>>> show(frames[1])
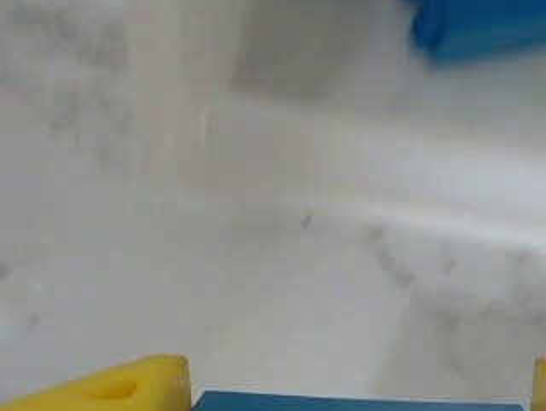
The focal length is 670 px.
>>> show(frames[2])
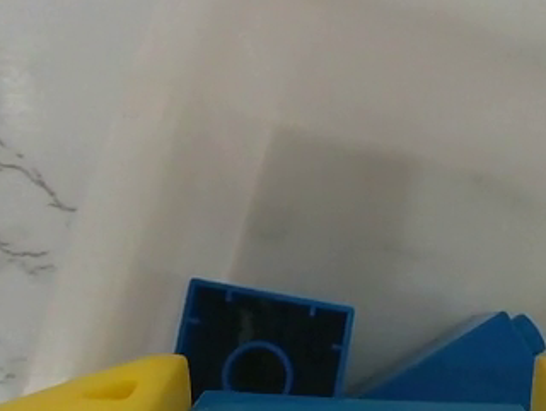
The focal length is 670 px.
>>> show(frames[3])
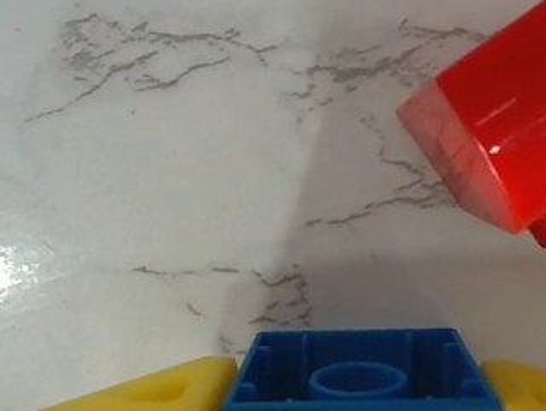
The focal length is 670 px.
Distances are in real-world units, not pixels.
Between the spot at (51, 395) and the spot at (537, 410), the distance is 7.5 cm.
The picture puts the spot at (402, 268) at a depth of 10.4 cm.
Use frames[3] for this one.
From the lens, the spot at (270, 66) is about 10.3 cm away.
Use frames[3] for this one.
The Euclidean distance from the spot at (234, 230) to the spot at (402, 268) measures 2.7 cm.
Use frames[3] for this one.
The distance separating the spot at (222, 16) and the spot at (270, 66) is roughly 1.1 cm.
